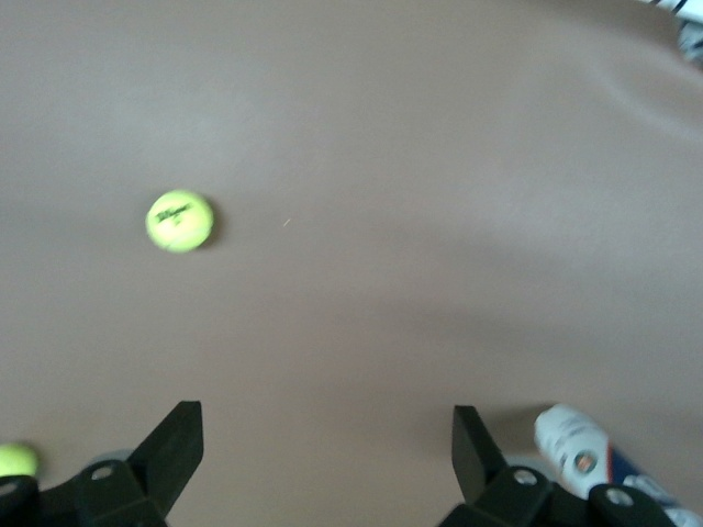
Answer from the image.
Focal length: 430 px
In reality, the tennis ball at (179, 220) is 2.7 inches wide.
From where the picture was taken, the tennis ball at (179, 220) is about 18.6 inches away.
